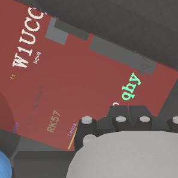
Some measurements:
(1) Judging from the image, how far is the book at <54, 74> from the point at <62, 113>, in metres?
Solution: 0.040 m
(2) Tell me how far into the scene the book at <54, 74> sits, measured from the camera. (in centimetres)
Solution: 21.6 cm
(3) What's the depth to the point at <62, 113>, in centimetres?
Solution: 22.8 cm
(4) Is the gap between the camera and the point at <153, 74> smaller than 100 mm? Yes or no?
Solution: no
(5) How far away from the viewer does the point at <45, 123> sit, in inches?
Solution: 9.2 in
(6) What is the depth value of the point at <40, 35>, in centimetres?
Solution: 20.5 cm
